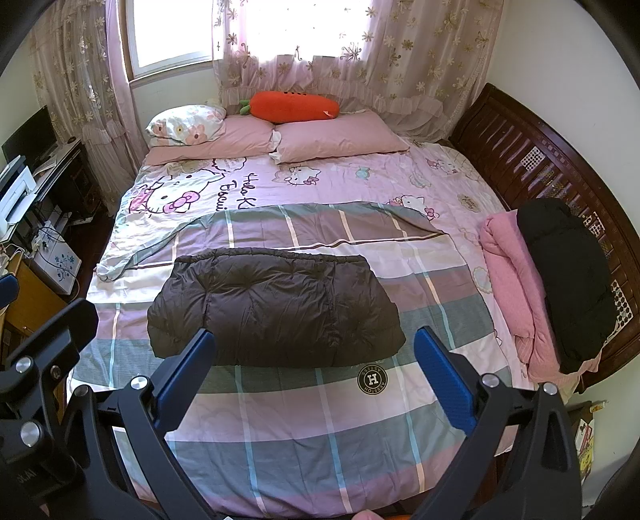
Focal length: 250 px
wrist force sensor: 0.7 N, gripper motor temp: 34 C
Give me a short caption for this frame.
Robot grippers over a bed by a window
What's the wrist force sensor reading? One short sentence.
The wrist force sensor reads 0.7 N.
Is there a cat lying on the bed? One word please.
No
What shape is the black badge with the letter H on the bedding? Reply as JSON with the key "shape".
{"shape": "circle"}
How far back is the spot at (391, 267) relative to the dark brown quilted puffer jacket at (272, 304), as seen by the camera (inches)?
10.1
